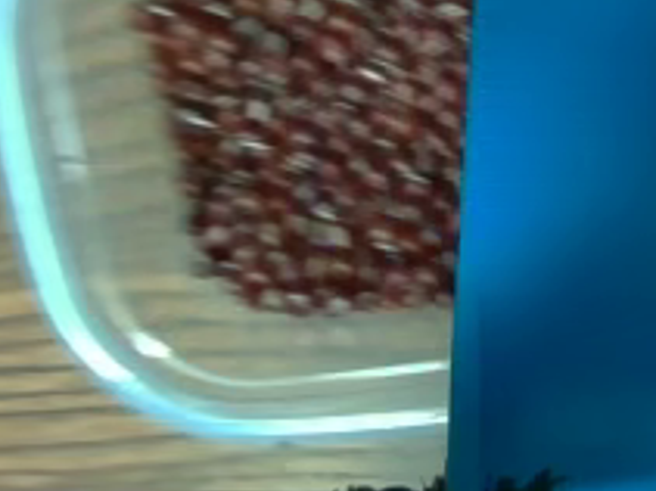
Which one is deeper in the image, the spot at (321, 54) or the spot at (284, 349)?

the spot at (284, 349)

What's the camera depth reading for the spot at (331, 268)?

~8.9 inches

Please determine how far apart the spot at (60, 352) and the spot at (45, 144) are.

~4.0 inches

